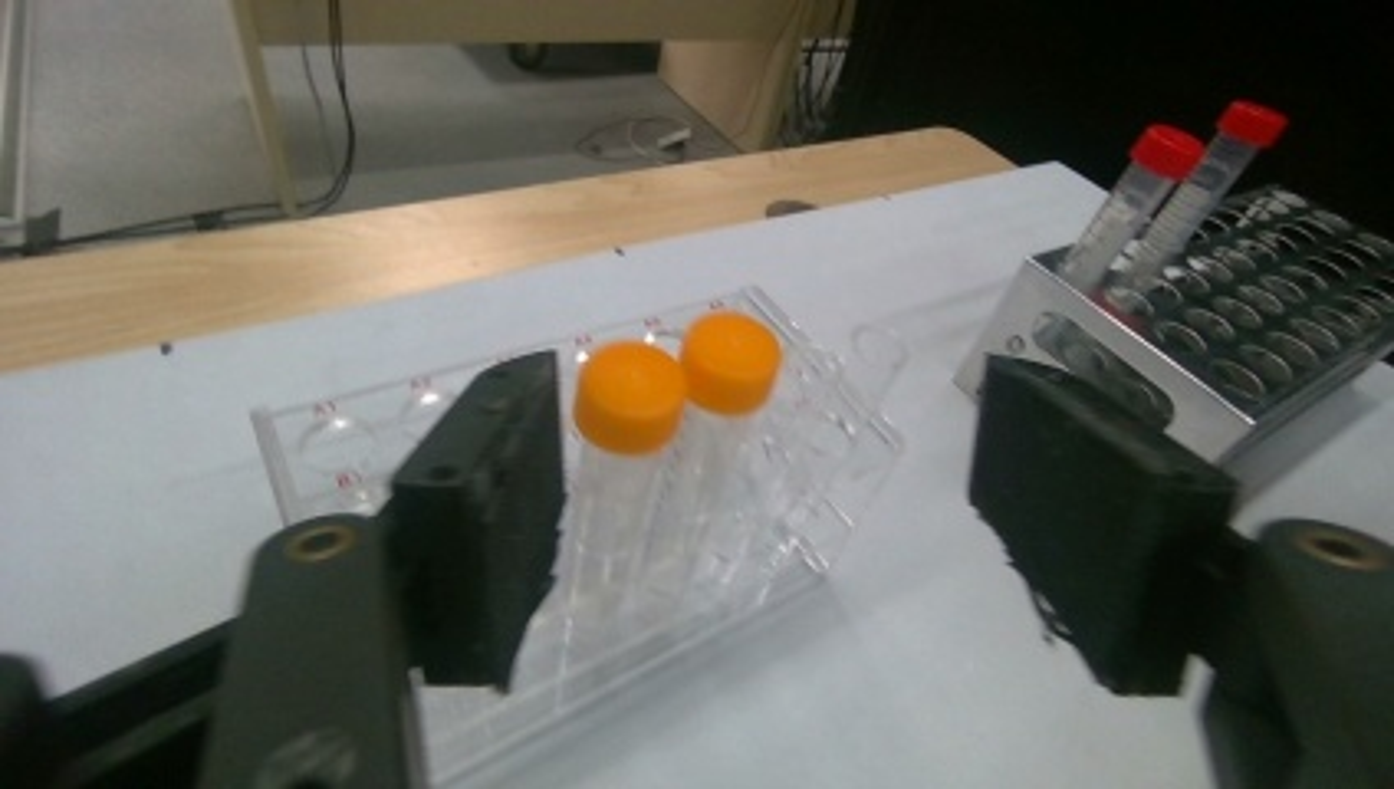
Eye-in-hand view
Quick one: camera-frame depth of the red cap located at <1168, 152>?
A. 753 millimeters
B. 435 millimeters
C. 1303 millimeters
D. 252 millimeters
D.
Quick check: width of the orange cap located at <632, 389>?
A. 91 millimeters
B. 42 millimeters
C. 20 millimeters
C.
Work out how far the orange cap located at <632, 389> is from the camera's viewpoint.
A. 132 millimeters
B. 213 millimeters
A.
